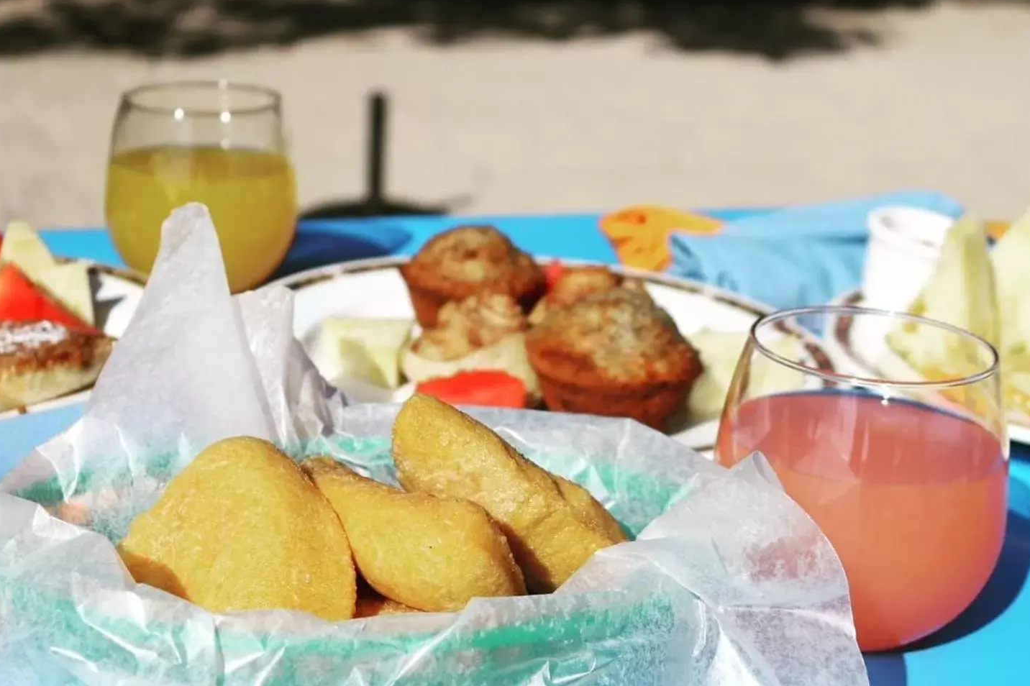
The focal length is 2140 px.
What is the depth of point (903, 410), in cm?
73.4
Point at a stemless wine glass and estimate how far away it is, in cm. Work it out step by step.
Location: (881, 454)
Edge pixels: (805, 309), (961, 613)
Apparent span = sqrt((961 - 805)**2 + (613 - 309)**2) = 342 px
Actual span ~ 11.7 cm
Distance = focal length * actual span / apparent span = 2140 * 11.7 / 342 = 73.2 cm
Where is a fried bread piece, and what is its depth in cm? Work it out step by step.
Location: (244, 535)
Edge pixels: (142, 514), (351, 561)
Apparent span = sqrt((351 - 142)**2 + (561 - 514)**2) = 214 px
Actual span ~ 6.9 cm
Distance = focal length * actual span / apparent span = 2140 * 6.9 / 214 = 69.0 cm
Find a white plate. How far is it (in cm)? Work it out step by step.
Location: (390, 300)
Edge pixels: (298, 305), (819, 349)
Apparent span = sqrt((819 - 298)**2 + (349 - 305)**2) = 523 px
Actual span ~ 26.2 cm
Distance = focal length * actual span / apparent span = 2140 * 26.2 / 523 = 107.2 cm
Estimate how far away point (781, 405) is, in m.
0.750
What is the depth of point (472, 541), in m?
0.671
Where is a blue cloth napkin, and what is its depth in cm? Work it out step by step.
Location: (791, 251)
Edge pixels: (670, 271), (959, 209)
Apparent span = sqrt((959 - 670)**2 + (271 - 209)**2) = 296 px
Actual span ~ 16.1 cm
Distance = focal length * actual span / apparent span = 2140 * 16.1 / 296 = 116.4 cm
